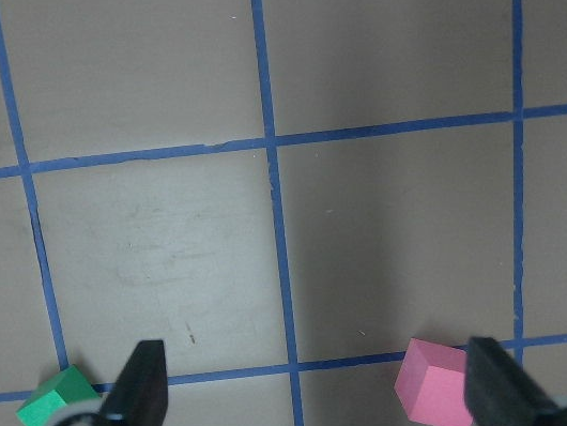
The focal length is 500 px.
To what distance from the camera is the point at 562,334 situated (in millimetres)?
514

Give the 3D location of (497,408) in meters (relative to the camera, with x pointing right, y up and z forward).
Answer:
(0.051, -0.047, 0.118)

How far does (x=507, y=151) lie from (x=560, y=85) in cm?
7.7

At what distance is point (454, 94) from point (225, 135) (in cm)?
21.9

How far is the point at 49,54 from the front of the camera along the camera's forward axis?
0.455 metres

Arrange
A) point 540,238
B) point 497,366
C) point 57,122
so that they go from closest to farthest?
point 497,366 → point 57,122 → point 540,238

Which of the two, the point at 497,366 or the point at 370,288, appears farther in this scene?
the point at 370,288

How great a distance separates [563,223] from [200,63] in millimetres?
385

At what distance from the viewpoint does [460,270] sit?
500mm

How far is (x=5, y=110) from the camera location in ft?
1.513

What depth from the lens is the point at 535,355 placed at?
517mm

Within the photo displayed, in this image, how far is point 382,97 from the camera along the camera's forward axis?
0.472 metres

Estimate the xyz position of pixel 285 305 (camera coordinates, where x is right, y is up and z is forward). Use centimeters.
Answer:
(0.2, -9.4, 49.9)

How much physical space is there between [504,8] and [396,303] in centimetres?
29.6

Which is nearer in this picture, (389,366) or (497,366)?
(497,366)

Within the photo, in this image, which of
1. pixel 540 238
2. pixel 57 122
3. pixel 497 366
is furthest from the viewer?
pixel 540 238

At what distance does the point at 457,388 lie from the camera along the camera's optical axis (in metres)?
0.460

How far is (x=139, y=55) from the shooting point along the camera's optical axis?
0.458 metres

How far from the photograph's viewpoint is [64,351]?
49.9cm

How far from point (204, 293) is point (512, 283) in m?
0.311

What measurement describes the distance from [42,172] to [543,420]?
47.3 centimetres

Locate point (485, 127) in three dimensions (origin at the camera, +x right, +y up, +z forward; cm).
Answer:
(19.2, 8.1, 48.0)
